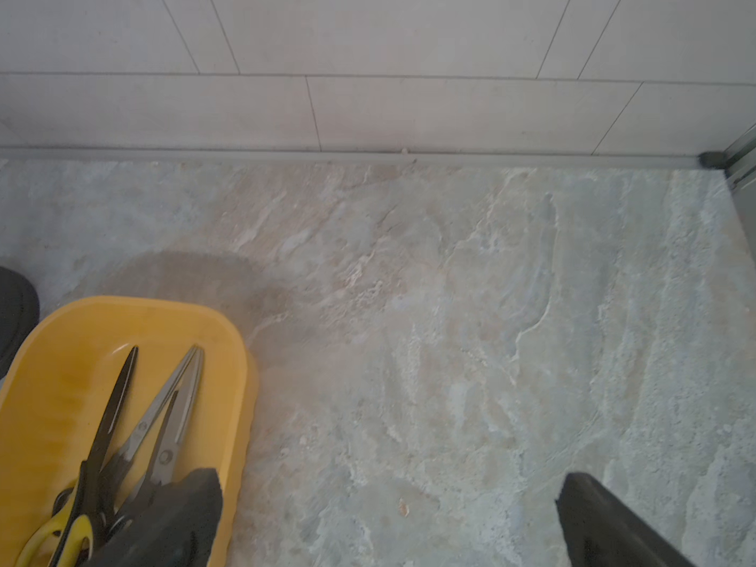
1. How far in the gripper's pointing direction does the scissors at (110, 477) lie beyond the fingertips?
about 126 millimetres
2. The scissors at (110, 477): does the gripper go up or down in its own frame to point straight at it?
down
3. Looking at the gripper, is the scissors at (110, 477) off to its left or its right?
left
